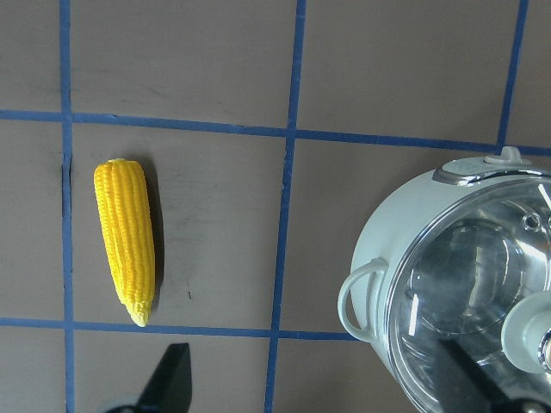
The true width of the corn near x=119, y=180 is 4.6 cm.
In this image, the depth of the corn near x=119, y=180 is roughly 39.7 cm.
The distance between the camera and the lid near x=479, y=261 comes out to 43.3 cm.
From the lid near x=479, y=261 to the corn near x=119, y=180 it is 38.8 cm.
